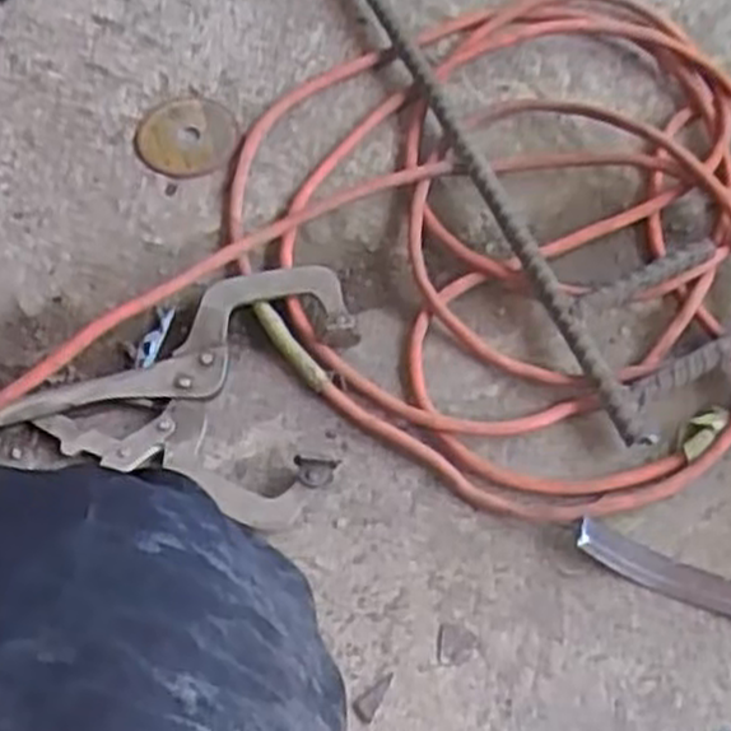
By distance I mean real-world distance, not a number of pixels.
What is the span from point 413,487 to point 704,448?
7.40 inches

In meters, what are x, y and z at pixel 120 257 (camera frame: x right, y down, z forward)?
(-0.169, -0.074, 0.716)

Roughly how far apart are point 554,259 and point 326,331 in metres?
0.178

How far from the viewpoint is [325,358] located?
2.262 feet

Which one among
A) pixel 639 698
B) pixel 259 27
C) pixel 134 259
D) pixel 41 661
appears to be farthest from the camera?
pixel 259 27

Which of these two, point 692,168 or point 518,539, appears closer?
point 518,539

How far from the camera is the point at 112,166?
2.446 feet

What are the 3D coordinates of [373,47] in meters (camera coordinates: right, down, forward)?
(0.006, -0.239, 0.795)

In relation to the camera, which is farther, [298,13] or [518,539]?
[298,13]

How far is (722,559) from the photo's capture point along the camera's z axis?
62.7 cm

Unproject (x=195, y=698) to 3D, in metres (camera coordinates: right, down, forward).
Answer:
(-0.035, 0.068, 0.206)

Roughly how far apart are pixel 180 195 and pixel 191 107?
0.073 m

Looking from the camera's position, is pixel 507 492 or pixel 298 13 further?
pixel 298 13

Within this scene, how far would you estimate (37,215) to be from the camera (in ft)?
2.383

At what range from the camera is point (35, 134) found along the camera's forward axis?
75.9 cm

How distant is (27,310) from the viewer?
2.313 ft

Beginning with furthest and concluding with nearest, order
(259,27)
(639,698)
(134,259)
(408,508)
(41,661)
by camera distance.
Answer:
(259,27), (134,259), (408,508), (639,698), (41,661)

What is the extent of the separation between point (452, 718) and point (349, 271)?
31.8 cm

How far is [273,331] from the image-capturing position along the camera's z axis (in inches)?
27.54

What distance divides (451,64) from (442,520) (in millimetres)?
355

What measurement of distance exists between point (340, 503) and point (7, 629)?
1.485 feet

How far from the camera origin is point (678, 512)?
641 millimetres

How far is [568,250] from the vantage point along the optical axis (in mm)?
742
